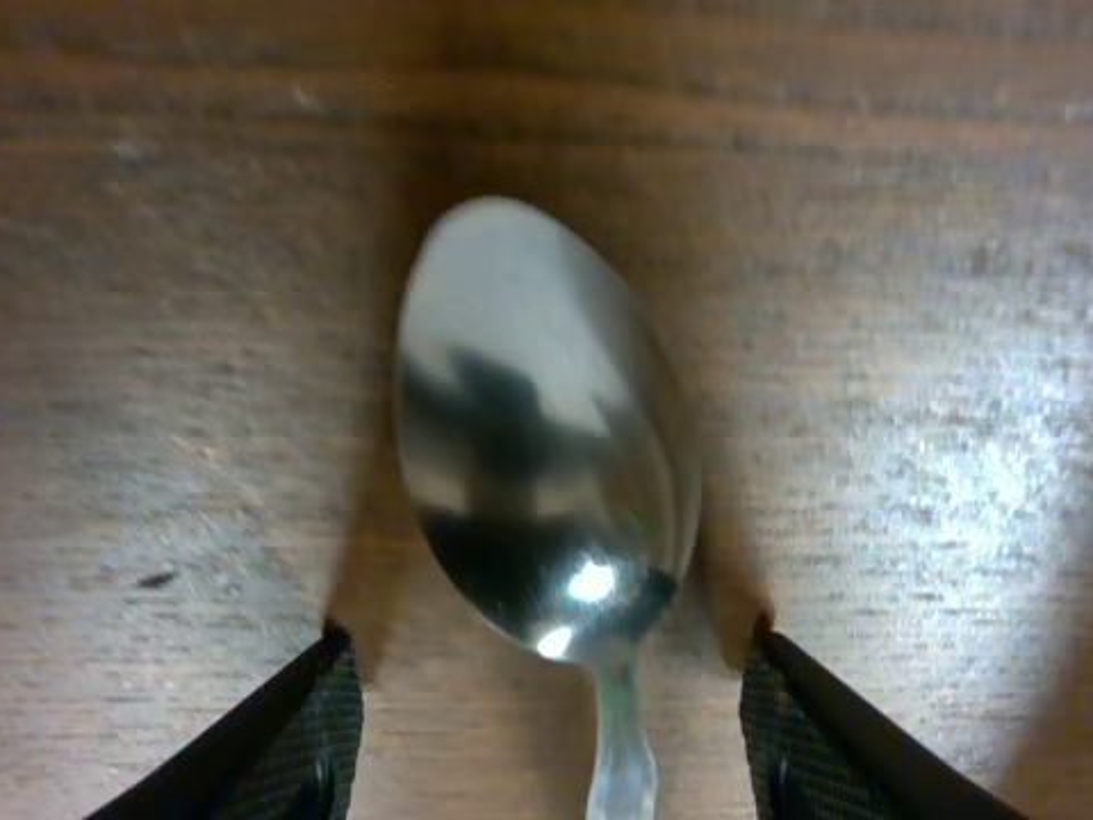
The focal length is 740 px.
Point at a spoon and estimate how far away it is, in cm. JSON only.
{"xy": [547, 454], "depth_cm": 6.6}
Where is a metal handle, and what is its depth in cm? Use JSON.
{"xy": [625, 782], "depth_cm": 10.3}
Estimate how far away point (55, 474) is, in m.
0.079
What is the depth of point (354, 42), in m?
0.057
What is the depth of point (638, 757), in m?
0.102
